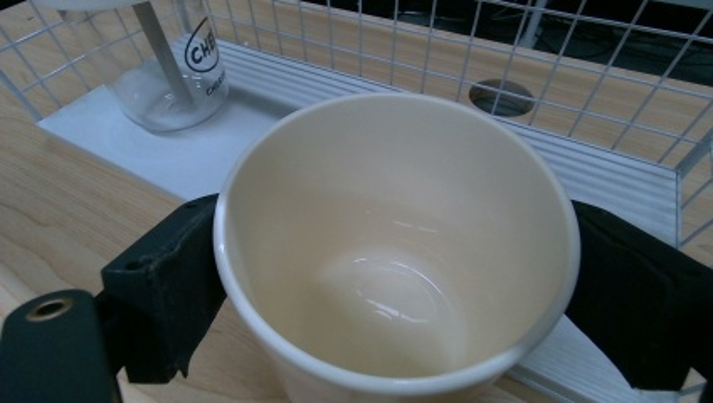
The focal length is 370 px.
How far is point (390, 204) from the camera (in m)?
0.14
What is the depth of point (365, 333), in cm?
12.6
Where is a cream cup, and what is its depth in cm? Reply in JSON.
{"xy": [396, 252], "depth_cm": 14.9}
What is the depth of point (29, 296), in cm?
19.0
